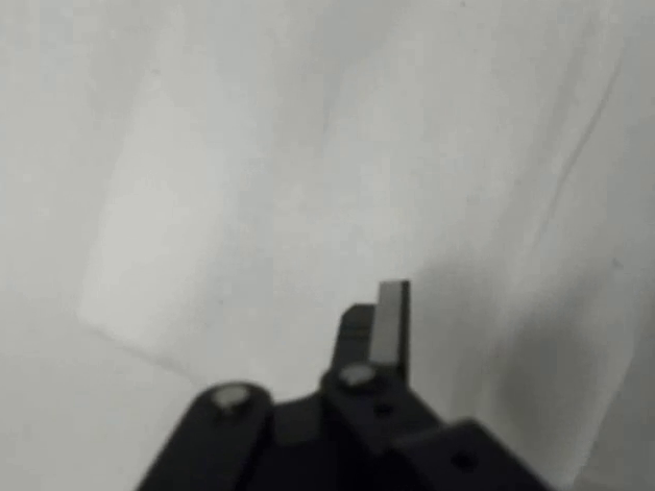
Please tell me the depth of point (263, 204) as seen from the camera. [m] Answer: ~0.233 m
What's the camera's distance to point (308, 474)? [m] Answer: ~0.115 m
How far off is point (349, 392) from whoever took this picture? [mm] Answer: ~118 mm
